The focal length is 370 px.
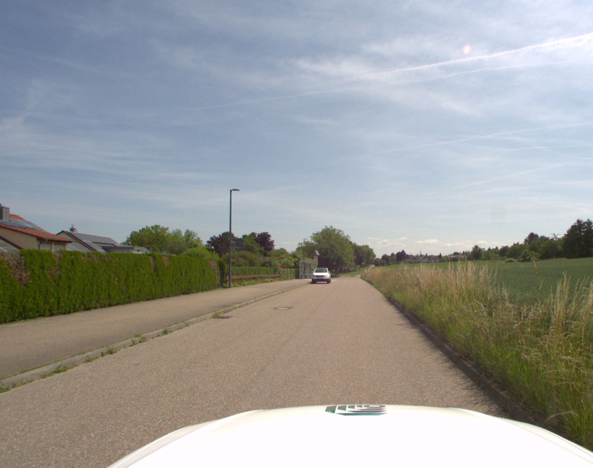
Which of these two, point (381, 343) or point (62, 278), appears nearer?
point (381, 343)

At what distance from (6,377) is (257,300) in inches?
470

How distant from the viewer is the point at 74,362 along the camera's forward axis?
6.24m

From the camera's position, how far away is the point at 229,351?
6.88 metres

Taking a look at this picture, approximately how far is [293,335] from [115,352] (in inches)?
133

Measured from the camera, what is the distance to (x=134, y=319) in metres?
10.6

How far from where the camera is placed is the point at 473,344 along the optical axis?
488 centimetres

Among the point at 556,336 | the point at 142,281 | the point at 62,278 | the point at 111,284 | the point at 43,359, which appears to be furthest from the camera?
the point at 142,281

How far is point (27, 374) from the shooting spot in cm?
548

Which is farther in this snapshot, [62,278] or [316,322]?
[62,278]

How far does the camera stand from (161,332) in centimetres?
888

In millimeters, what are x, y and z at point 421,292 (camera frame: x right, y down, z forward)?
(3517, 1618, 9779)

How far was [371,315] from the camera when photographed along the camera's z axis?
11.1 m

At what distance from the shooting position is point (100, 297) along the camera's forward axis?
12467 millimetres

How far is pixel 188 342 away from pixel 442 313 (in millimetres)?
5301

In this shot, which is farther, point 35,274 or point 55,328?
point 35,274

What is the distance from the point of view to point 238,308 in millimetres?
14300

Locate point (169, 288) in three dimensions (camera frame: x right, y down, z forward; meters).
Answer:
(-5.29, 2.36, 16.66)

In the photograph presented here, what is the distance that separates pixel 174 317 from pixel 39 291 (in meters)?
3.19

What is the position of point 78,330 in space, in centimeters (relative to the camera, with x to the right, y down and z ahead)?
(-476, 215, 887)

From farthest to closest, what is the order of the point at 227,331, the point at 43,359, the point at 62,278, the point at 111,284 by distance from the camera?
the point at 111,284 > the point at 62,278 > the point at 227,331 > the point at 43,359

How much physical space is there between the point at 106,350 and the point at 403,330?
6.06 m

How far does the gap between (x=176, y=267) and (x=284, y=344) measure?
37.4 feet
